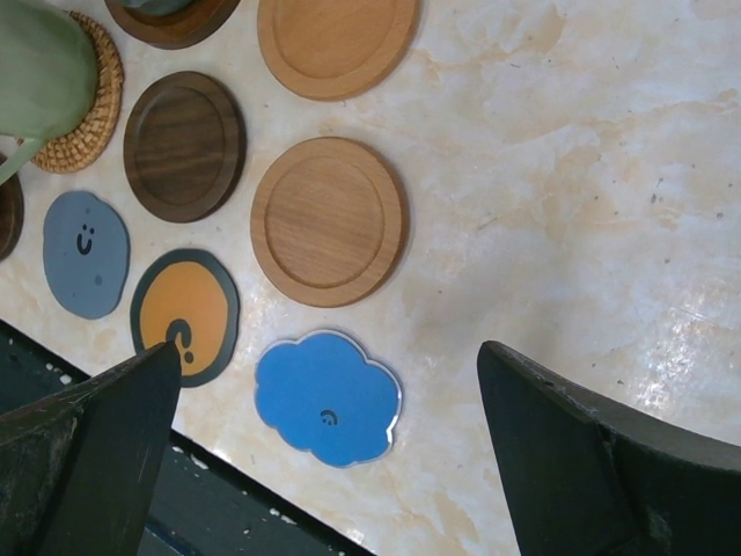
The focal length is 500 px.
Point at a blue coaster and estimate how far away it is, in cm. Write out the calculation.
Pixel: (329, 396)
Edges: (269, 349), (388, 448)
Size in the image = sqrt((388 - 269)**2 + (448 - 349)**2) = 155 px
Real size ~ 8.6 cm
Depth = focal length * real size / size in the image = 500 * 8.6 / 155 = 27.7 cm
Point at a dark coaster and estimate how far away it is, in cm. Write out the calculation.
Pixel: (186, 130)
Edges: (185, 72), (185, 221)
Size in the image = 221 - 72 = 149 px
Real size ~ 8.8 cm
Depth = focal length * real size / size in the image = 500 * 8.8 / 149 = 29.5 cm
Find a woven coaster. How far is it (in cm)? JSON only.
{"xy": [73, 150], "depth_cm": 33.6}
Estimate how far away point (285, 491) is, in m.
0.294
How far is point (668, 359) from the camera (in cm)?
21.4
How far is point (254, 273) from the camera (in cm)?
29.2
